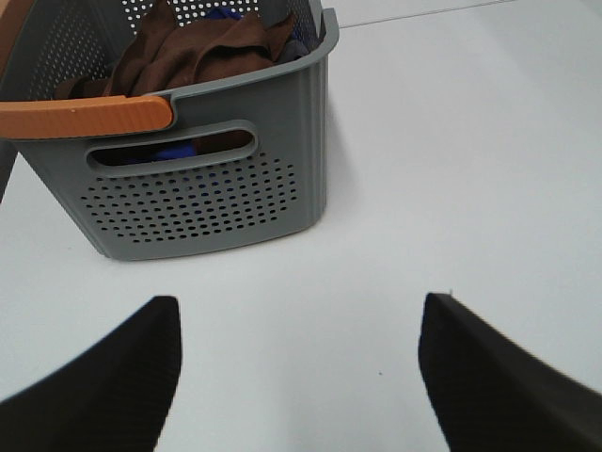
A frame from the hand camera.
For a straight-on approach to the brown towel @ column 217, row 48, what lateral and vertical repositioning does the gripper need first?
(A) 6.8 cm to the left, 5.6 cm down
(B) 6.8 cm to the left, 5.6 cm up
(C) 6.8 cm to the right, 5.6 cm down
(D) 6.8 cm to the right, 5.6 cm up
(B) 6.8 cm to the left, 5.6 cm up
How far does the orange handle sit to either side of the jaws?
(A) 12.9 cm to the left
(B) 12.9 cm to the right
(A) 12.9 cm to the left
How far ahead of the fingertips is the orange handle, measured along the gripper's pointing direction?
(A) 19.1 cm
(B) 11.9 cm
(A) 19.1 cm
